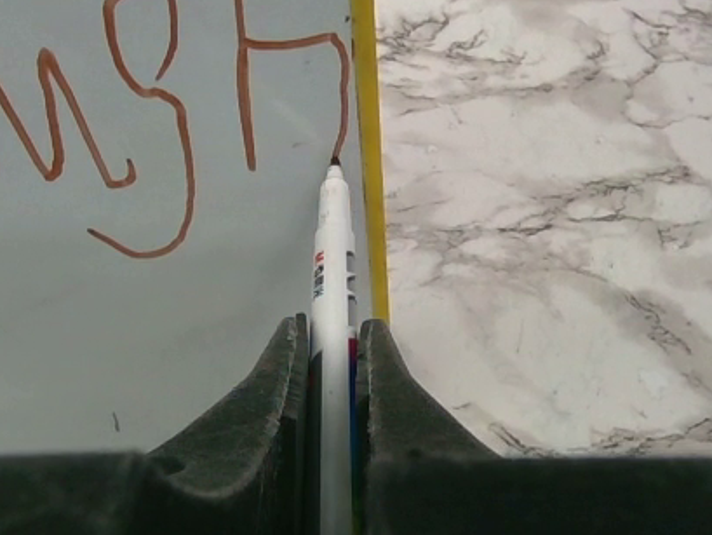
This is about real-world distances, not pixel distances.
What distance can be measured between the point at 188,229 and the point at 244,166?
26mm

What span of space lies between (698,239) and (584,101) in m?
0.108

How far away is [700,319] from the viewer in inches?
13.67

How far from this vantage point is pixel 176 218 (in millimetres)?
190

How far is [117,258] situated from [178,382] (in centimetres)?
6.0

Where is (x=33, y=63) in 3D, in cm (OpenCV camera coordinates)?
(-7.1, -4.5, 14.9)

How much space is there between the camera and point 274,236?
0.666 ft

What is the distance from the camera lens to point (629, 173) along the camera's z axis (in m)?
0.389

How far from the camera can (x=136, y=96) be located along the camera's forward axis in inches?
6.32

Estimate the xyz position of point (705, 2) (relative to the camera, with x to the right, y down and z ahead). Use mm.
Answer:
(244, -185, 462)

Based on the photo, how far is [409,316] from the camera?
1.124ft

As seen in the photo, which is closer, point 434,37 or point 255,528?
point 255,528

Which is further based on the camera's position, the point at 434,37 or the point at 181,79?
the point at 434,37

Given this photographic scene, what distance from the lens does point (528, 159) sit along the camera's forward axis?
39.1 centimetres

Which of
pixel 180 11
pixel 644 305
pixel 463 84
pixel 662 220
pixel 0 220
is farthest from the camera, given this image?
pixel 463 84

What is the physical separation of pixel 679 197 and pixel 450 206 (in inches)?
5.25

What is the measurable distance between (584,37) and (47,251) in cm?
37.5

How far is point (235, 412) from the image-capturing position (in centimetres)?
9.5

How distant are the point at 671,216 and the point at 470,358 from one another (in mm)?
147

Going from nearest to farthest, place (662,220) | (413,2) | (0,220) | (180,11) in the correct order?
(180,11)
(0,220)
(662,220)
(413,2)

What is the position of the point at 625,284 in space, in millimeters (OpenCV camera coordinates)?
(142, 9, 355)

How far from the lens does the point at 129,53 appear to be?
6.01 inches

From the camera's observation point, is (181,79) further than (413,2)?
No
